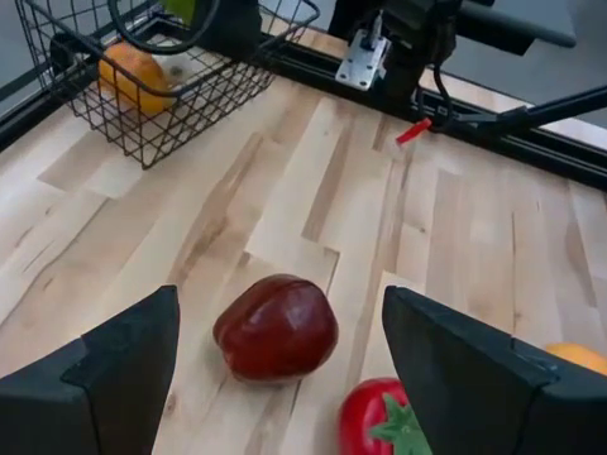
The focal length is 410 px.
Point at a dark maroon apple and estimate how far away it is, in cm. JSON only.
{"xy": [276, 327], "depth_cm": 27.0}
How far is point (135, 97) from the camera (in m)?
0.448
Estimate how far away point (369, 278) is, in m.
0.392
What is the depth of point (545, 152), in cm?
55.4
